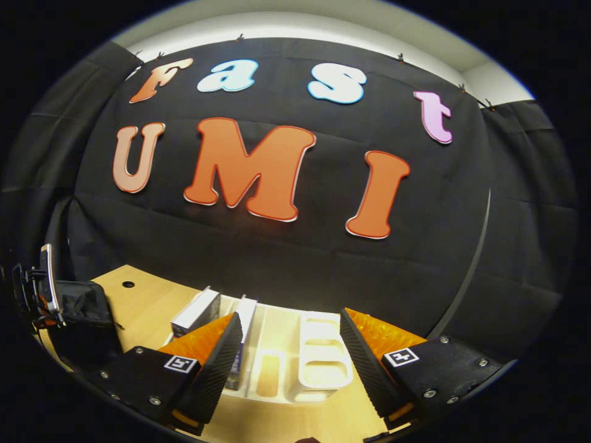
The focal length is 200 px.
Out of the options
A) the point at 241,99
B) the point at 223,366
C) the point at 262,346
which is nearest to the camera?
the point at 223,366

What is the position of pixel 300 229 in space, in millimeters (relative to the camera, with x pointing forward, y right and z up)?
(587, 14, -26)

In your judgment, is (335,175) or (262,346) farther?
(335,175)

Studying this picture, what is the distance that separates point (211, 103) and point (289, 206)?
1.536ft

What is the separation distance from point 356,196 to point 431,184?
296 mm

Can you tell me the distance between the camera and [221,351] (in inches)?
3.38

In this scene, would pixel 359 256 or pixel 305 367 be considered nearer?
pixel 305 367

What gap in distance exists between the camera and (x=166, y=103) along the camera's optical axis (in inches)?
18.66

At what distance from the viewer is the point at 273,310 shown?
40.0cm

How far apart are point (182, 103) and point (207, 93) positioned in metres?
0.096

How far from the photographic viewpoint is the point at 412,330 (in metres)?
0.689

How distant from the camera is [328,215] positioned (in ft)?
1.883

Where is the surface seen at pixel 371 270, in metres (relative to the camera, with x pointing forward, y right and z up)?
(0.623, 0.262, -0.187)

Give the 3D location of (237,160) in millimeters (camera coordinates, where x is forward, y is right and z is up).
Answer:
(527, -163, 201)

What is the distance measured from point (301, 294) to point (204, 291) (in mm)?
401

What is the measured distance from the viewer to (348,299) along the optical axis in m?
0.658

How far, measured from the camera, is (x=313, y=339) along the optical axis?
318mm

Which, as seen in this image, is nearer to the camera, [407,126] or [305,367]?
[305,367]

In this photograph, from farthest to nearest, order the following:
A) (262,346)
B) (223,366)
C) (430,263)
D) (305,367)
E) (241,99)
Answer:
(430,263), (241,99), (262,346), (305,367), (223,366)

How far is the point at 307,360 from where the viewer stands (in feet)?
0.853

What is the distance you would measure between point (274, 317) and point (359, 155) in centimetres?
53.7

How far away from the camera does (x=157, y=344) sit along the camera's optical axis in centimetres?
29.9

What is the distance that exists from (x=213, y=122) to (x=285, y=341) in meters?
0.728
